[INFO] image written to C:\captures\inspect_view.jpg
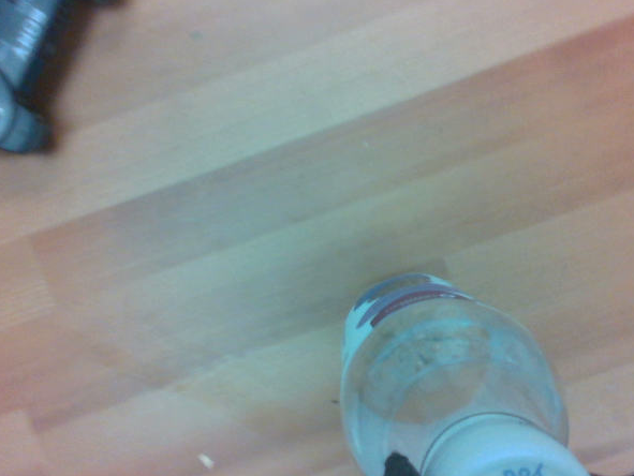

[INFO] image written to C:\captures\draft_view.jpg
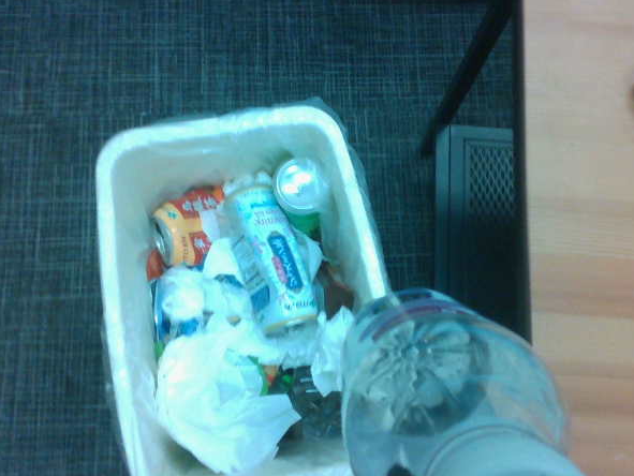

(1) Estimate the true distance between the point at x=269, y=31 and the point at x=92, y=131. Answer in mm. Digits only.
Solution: 364
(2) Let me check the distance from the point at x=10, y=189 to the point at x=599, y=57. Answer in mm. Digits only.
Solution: 944
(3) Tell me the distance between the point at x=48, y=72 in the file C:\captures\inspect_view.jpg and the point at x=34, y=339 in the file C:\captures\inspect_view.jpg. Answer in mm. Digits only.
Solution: 145
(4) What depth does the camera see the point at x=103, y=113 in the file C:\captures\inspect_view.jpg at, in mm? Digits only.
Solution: 358
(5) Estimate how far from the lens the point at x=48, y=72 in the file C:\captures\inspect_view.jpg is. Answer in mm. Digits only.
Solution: 358
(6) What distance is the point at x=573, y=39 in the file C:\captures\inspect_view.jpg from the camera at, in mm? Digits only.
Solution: 359
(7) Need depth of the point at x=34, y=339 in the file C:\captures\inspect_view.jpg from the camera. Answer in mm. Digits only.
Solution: 357
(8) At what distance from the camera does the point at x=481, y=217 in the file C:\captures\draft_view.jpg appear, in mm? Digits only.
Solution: 1113
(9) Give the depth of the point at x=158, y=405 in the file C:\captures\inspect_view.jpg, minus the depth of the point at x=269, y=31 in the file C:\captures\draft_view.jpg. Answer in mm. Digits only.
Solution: -838
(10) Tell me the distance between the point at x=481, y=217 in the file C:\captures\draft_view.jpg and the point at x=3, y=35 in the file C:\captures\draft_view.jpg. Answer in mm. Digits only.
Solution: 900
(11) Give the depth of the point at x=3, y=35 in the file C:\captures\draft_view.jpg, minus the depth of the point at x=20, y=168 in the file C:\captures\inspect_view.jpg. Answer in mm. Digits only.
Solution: 810
